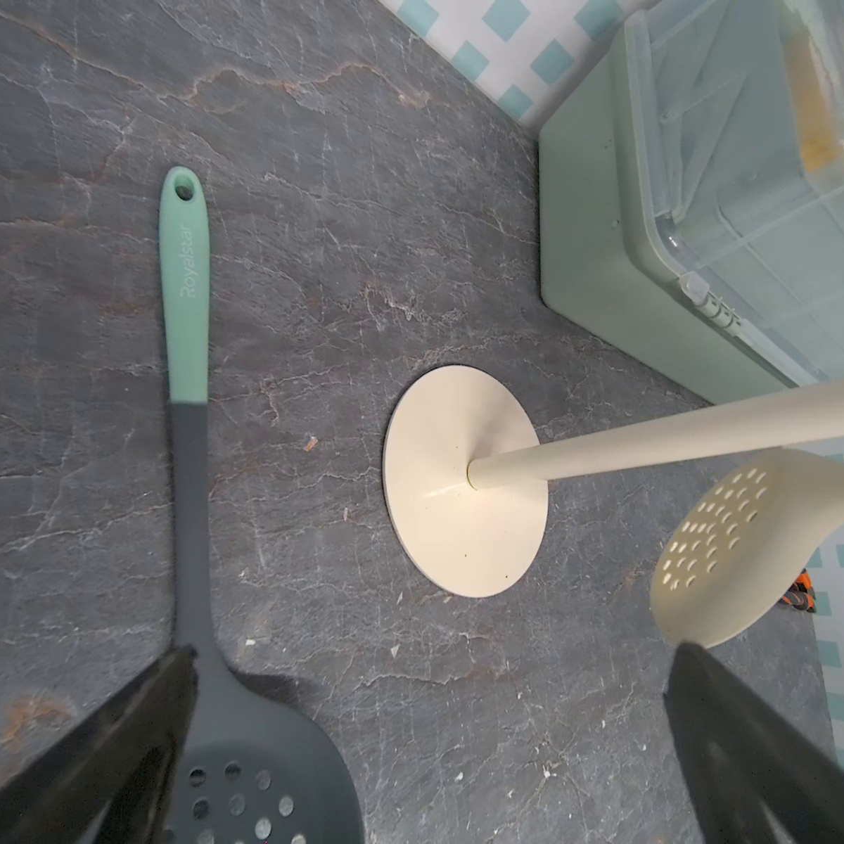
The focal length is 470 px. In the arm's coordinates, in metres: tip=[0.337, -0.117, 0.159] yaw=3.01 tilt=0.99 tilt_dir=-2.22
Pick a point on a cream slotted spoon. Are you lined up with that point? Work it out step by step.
Cream slotted spoon: pixel (737, 552)
Where the gripper would land if lowered straight down: (228, 632)
Gap right in the picture ≈ 0.146 m
Gap up in the picture ≈ 0.028 m
Picture right, in the arm's axes = (cos(yaw), sin(yaw)) = (cos(3.01), sin(3.01)) = (-0.991, 0.131)
Picture up, in the arm's axes = (-sin(yaw), cos(yaw)) = (-0.131, -0.991)
Move = gap right · picture right + gap up · picture up = 0.146 · (-0.991, 0.131) + 0.028 · (-0.131, -0.991) = (-0.148, -0.009) m
New position = tip + move = (0.337, -0.117) + (-0.148, -0.009) = (0.189, -0.126) m
Length of the move = √((-0.148)² + (-0.009)²) = 0.148 m
Lined up (within 0.02 m)? 0.148 ≥ 0.02, so no
